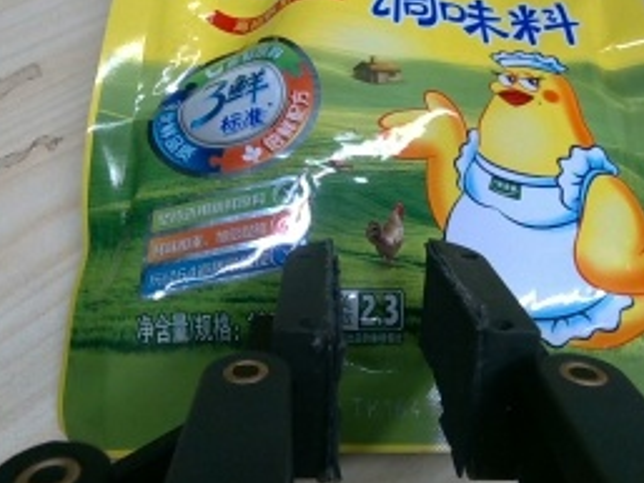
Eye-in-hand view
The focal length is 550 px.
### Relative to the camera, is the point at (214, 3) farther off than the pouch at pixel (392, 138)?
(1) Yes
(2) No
(1) Yes

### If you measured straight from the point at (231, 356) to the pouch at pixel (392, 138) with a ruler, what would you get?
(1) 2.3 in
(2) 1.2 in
(1) 2.3 in

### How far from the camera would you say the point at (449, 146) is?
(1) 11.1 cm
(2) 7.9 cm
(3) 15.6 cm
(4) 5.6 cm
(1) 11.1 cm

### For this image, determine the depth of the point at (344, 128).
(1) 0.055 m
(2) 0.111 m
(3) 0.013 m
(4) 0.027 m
(2) 0.111 m

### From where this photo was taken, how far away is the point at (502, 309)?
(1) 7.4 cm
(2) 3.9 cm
(1) 7.4 cm

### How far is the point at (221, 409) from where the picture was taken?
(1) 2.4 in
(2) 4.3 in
(1) 2.4 in

